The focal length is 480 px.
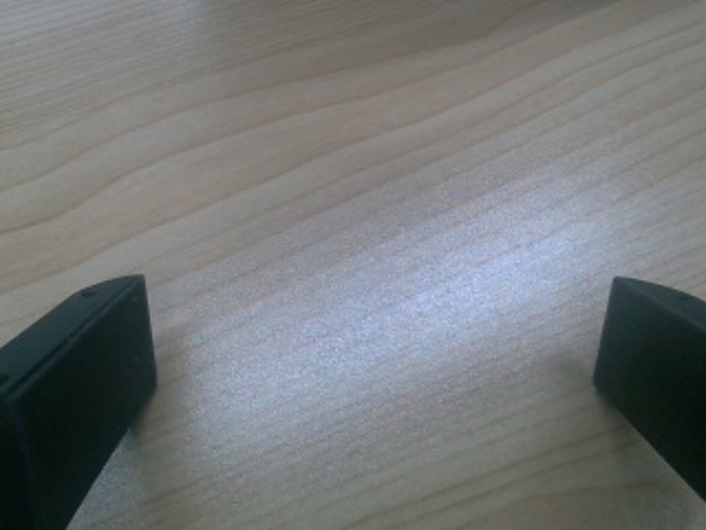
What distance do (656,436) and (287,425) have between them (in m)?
0.076

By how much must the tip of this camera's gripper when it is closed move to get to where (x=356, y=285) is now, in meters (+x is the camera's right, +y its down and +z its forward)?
(-0.004, -0.001, 0.024)

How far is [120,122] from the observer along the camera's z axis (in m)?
0.165

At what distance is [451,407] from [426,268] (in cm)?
4.0

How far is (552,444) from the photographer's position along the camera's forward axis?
117 millimetres

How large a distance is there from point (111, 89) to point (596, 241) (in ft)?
0.574

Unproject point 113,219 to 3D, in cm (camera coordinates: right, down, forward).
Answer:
(-7.5, -1.4, 14.5)

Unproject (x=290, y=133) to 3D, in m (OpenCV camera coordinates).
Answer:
(-0.022, -0.045, 0.164)

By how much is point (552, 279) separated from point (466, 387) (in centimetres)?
4.2

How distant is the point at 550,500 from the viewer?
111 millimetres

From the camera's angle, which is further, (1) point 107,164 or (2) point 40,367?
(1) point 107,164

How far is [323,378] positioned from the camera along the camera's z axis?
123 millimetres

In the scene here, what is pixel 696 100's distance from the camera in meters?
0.176

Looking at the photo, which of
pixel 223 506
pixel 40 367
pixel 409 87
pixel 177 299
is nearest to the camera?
pixel 40 367

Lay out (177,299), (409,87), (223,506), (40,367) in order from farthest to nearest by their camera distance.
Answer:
(409,87), (177,299), (223,506), (40,367)

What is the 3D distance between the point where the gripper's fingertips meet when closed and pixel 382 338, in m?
0.021

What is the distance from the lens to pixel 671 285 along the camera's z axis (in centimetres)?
13.9

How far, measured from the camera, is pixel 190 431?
11.6cm

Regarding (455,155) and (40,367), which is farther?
(455,155)

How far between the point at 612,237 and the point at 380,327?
7.6 centimetres

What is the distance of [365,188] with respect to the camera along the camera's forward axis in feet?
0.503

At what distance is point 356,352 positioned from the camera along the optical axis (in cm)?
12.7

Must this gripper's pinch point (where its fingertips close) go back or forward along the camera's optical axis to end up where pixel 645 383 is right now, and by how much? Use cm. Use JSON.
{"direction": "back", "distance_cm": 2.8}

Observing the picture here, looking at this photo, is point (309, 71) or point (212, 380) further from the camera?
point (309, 71)

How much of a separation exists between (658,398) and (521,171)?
0.093 metres

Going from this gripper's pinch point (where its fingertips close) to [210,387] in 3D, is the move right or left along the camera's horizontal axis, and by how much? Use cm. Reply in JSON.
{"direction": "left", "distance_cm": 4.2}

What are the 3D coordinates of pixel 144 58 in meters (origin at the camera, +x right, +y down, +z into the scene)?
(-0.081, -0.080, 0.182)
